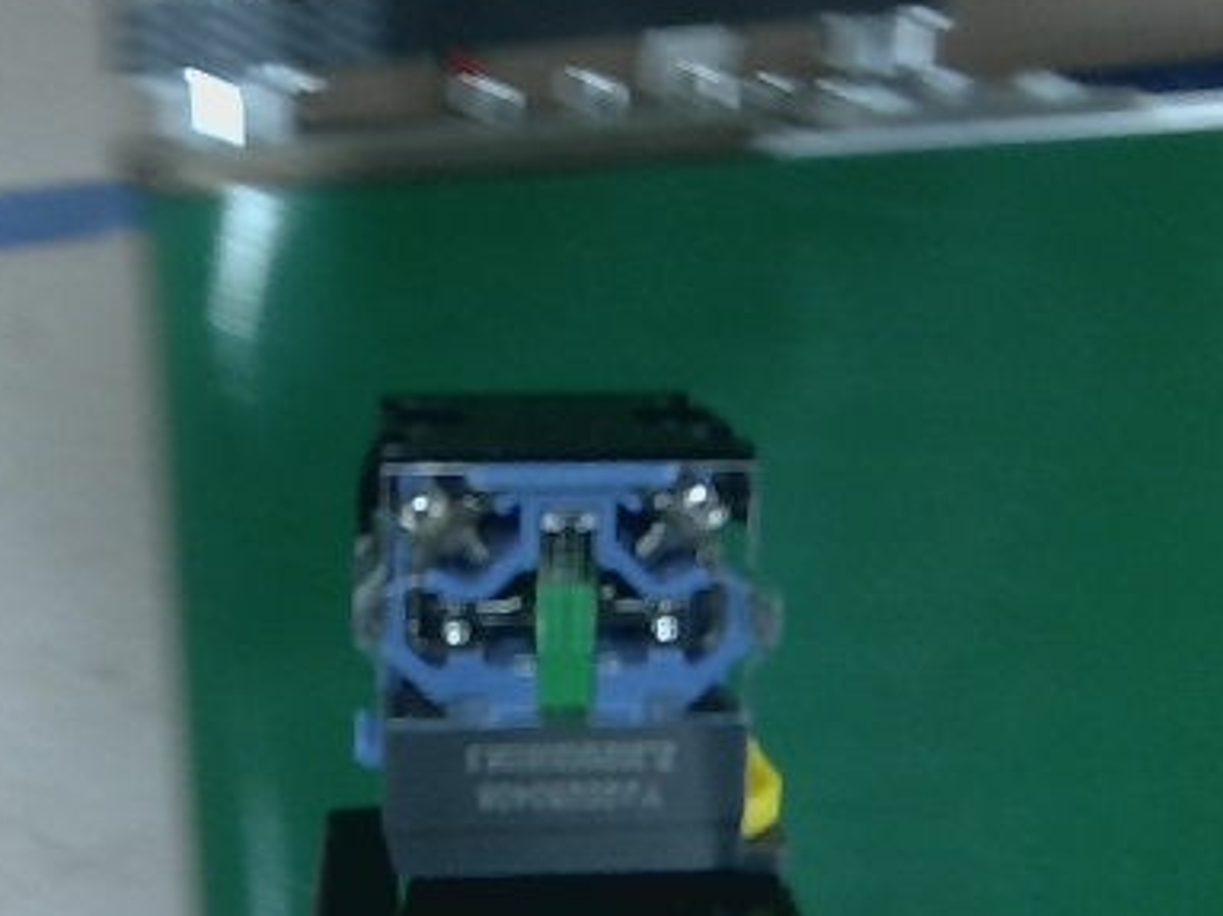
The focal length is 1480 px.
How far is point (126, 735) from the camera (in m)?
0.272
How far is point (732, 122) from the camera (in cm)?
21.8
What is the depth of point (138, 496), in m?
0.260
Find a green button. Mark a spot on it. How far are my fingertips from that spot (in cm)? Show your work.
Where the fingertips would meet: pixel (535, 900), depth: about 16.0 cm
Green button: pixel (560, 681), depth: about 13.4 cm
Forward = object depth - fingertip depth = 13.4 - 16.0 = -2.6 cm
Right of the fingertips: about 0.0 cm
Down from the fingertips: about -2.9 cm
Total distance = sqrt(forward^2 + right^2 + down^2) = sqrt((-2.6)^2 + 0.0^2 + (-2.9)^2) = 3.9 cm
